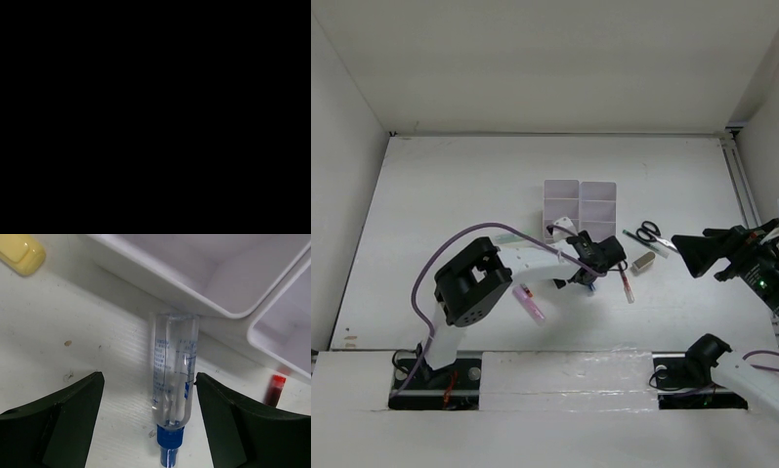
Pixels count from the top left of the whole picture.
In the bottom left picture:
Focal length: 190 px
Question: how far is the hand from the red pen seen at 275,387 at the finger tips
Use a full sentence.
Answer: Distance from the claw tips to the red pen seen at 275,387 is estimated at 125 millimeters.

